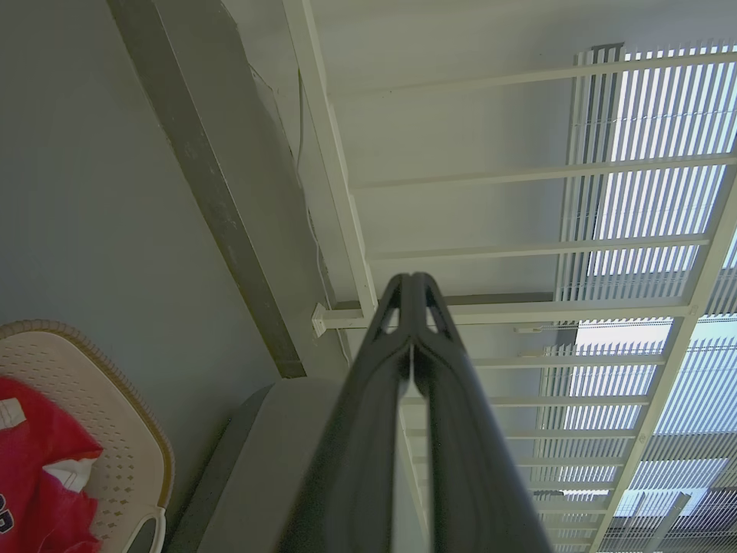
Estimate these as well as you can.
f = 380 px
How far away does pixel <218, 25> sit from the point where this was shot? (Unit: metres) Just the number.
0.675
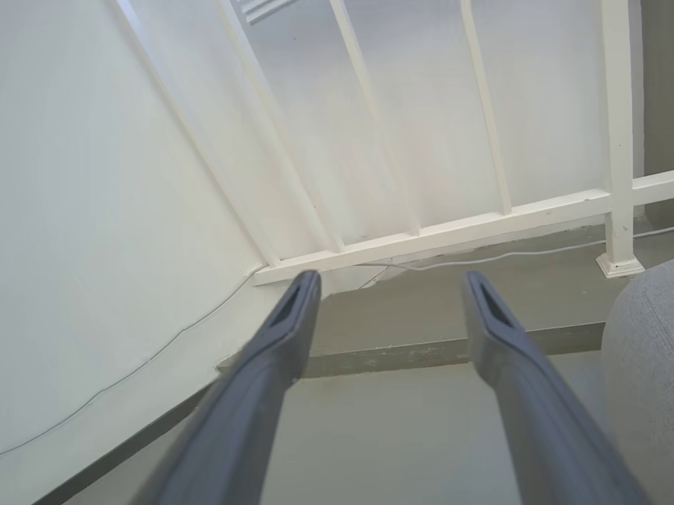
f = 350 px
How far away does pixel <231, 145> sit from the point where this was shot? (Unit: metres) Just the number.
0.831
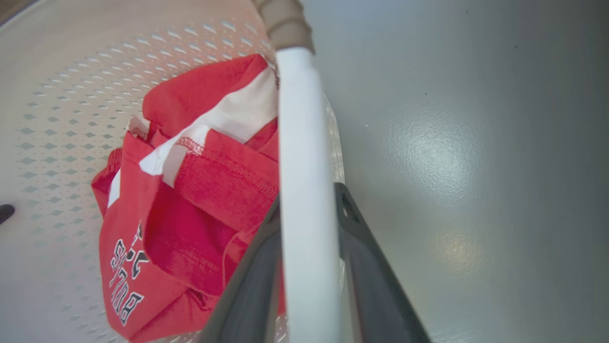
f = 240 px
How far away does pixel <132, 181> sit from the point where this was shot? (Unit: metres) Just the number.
0.154
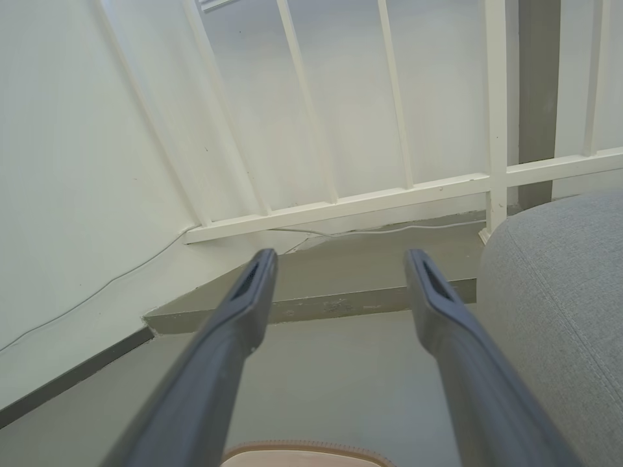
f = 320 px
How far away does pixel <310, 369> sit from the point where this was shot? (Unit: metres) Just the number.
0.682
